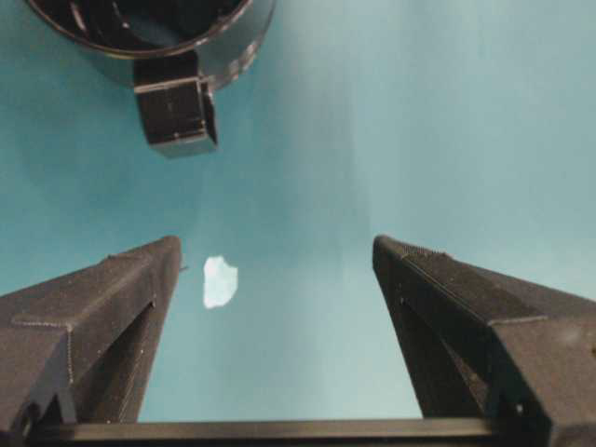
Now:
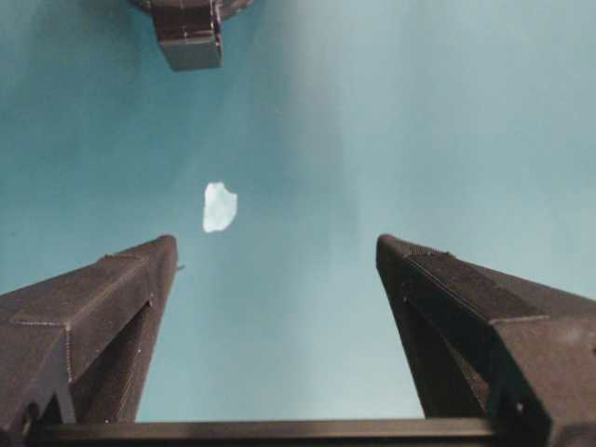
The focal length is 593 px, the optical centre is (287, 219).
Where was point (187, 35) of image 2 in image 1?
[178, 135]
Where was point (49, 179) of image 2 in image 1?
[50, 259]
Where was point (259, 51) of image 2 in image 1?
[255, 124]
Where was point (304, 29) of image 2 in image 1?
[300, 100]
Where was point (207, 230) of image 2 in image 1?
[207, 305]
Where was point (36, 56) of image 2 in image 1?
[34, 137]
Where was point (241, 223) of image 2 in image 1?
[242, 297]
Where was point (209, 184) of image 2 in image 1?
[209, 259]
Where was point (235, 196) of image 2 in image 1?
[235, 270]
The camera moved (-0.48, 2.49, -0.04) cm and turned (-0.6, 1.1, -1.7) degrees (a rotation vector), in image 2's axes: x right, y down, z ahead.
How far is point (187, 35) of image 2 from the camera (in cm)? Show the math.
Match in image 1: (178, 135)
Lens distortion: small
Without the rotation = (178, 135) rotated by (0.6, -1.1, 1.7) degrees = (169, 125)
Disparity in y = 125 − 35 = 90 px
Pixels from centre = 125 − 219 = -94 px
Depth = (focal length × move down − pixels from centre × move ahead) ÷ disparity = (593 × 2.49 − (-94) × (-0.04)) ÷ 90 = (1476.57 − 3.76) ÷ 90 = 1472.81 ÷ 90 = 16.4 cm
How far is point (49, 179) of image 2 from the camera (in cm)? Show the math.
Match in image 1: (50, 259)
Lens distortion: small
Without the rotation = (50, 259) rotated by (0.6, -1.1, 1.7) degrees = (36, 246)
Disparity in y = 246 − 179 = 67 px
Pixels from centre = 246 − 219 = 27 px
Depth = (focal length × move down − pixels from centre × move ahead) ÷ disparity = (593 × 2.49 − 27 × (-0.04)) ÷ 67 = (1476.57 − (-1.08)) ÷ 67 = 1477.65 ÷ 67 = 22.1 cm
